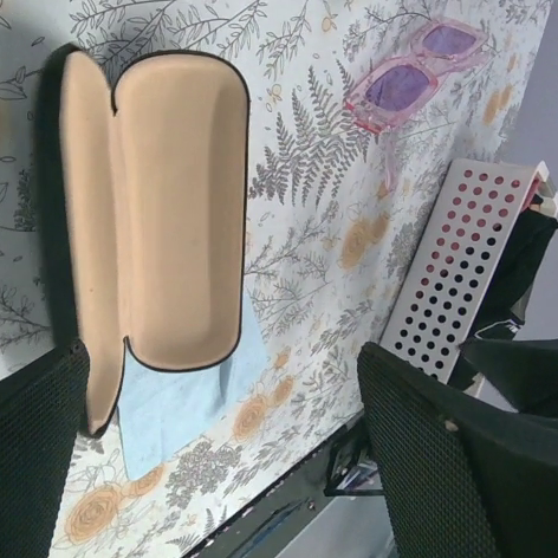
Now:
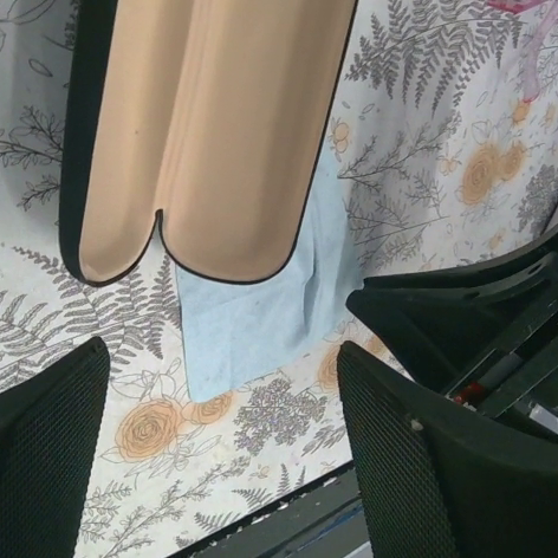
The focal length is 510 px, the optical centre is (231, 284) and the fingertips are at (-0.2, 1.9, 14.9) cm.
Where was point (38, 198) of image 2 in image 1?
out of view
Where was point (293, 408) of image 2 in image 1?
[214, 462]
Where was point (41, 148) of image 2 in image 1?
out of view
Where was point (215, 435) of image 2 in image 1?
[150, 502]
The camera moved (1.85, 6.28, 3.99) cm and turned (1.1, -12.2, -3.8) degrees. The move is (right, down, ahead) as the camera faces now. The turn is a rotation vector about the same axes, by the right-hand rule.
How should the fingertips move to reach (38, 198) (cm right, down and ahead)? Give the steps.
In image 1: out of view, so can't triangulate
Depth by eye ≈ 19.8 cm
Right of the camera = (x - centre x) × depth / focal length = (38 - 231) × 19.8 / 510 = -7.5 cm
Down from the camera = (y - centre y) × depth / focal length = (198 - 284) × 19.8 / 510 = -3.3 cm
From the fingertips = (right, down, depth) - fingertips = (-7.5, -3.3, 19.8) - (-0.2, 1.9, 14.9) = (-7.3, -5.2, 4.9) cm
If I closed now, would that point be between the fingertips? no
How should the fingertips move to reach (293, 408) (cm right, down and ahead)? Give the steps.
In image 1: (214, 462)
Lens distortion: small
Corrected for the turn = (214, 462) rotated by (-1.1, 12.2, 3.8) degrees = (311, 478)
Disparity in y = 478 - 408 = 70 px
Pixels from centre = 478 - 284 = 194 px
Depth = (focal length × move down - pixels from centre × move ahead) / disparity = (510 × 6.28 - 194 × 3.99) / 70 = (3202.8 - 774.06) / 70 = 2428.74 / 70 = 34.7 cm
Right of the camera = (x - centre x) × depth / focal length = (293 - 231) × 34.7 / 510 = 4.2 cm
Down from the camera = (y - centre y) × depth / focal length = (408 - 284) × 34.7 / 510 = 8.4 cm
From the fingertips = (right, down, depth) - fingertips = (4.2, 8.4, 34.7) - (-0.2, 1.9, 14.9) = (4.4, 6.5, 19.8) cm
If I closed now, would that point be between the fingertips? no
